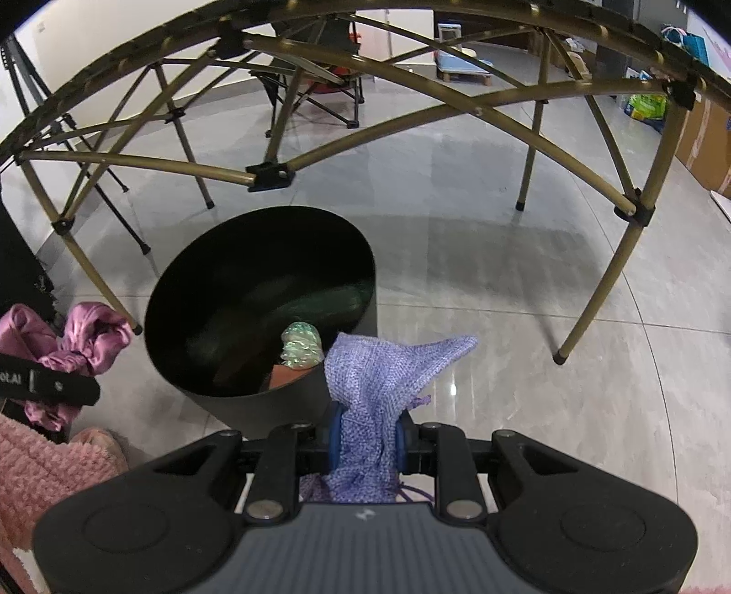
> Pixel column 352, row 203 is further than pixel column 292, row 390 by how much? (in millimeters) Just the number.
555
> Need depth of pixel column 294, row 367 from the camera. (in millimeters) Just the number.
485
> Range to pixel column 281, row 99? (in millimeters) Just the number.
1147
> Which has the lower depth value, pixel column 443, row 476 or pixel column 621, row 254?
pixel column 443, row 476
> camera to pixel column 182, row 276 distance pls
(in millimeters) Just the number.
318
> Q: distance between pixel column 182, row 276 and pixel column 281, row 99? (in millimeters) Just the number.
1239
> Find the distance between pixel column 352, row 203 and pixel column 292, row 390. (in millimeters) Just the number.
657
